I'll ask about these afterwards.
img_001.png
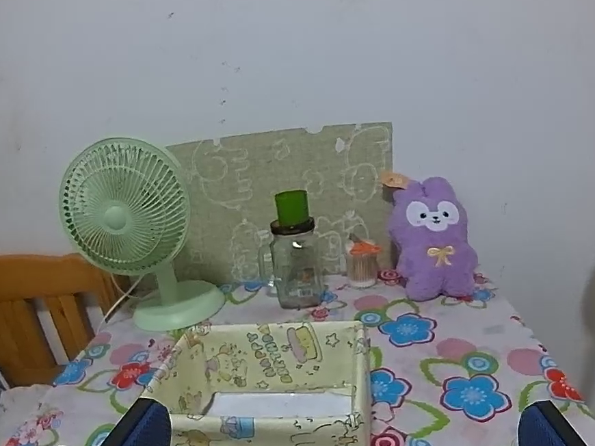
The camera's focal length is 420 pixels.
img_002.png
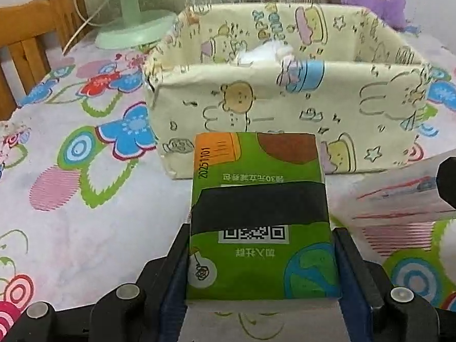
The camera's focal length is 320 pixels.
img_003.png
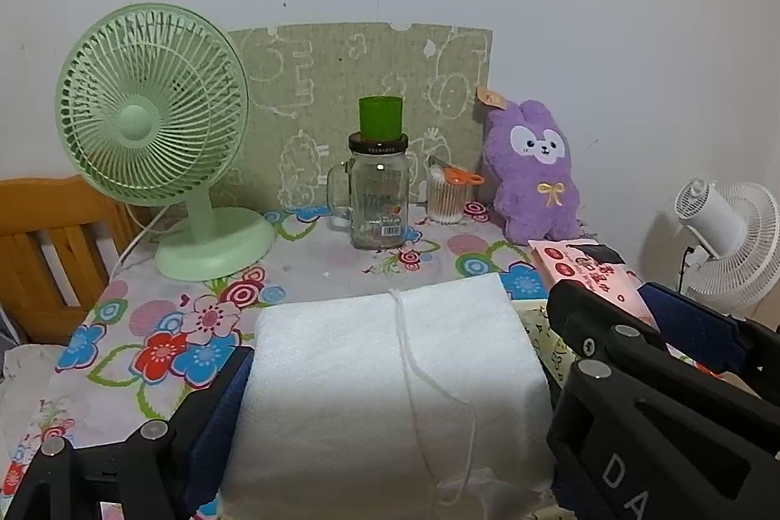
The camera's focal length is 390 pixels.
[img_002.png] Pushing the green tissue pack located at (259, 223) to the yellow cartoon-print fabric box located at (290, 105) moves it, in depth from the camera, farther
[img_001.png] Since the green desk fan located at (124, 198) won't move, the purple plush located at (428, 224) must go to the left in the image to meet it.
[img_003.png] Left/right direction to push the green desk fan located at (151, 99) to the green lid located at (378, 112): right.
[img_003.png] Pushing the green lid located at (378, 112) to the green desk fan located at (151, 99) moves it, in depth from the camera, closer
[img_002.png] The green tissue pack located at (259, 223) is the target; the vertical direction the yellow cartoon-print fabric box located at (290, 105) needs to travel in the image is down.
